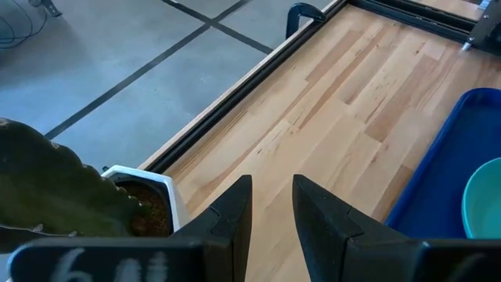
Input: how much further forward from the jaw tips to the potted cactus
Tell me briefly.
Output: Looks like 5.3 centimetres.
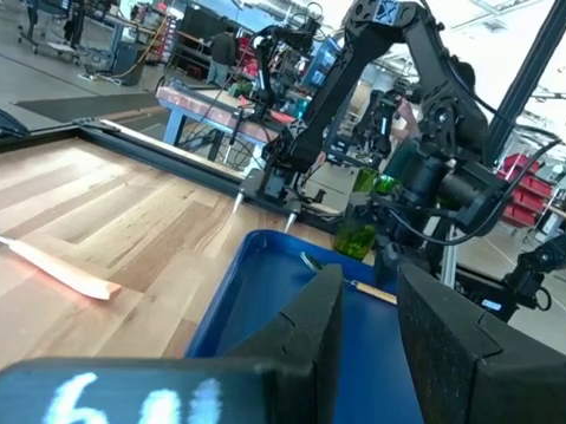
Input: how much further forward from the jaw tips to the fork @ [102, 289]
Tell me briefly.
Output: Looks like 20.7 centimetres.
